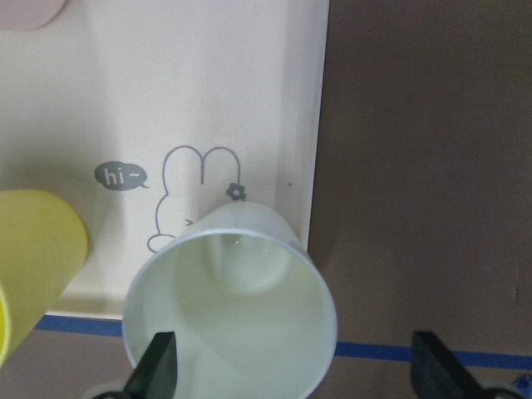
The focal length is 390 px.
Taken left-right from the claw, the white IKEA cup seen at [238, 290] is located 3.0 centimetres left.
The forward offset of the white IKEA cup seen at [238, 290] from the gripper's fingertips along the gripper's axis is 6.6 centimetres.
